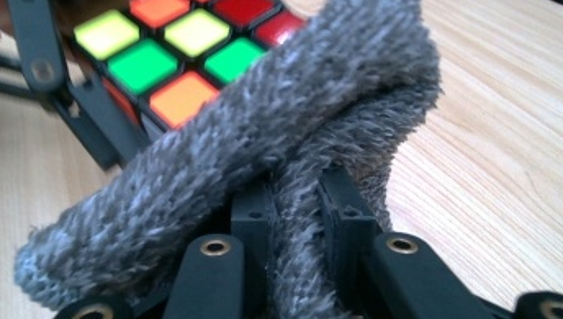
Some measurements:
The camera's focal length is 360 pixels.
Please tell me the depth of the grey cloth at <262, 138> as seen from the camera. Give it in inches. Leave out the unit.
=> 3.1
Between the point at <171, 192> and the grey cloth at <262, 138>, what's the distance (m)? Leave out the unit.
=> 0.023
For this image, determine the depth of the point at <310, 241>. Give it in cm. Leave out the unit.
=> 8.1
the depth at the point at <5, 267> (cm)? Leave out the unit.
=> 18.1
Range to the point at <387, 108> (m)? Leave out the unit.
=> 0.094
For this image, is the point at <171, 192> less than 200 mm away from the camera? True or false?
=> true
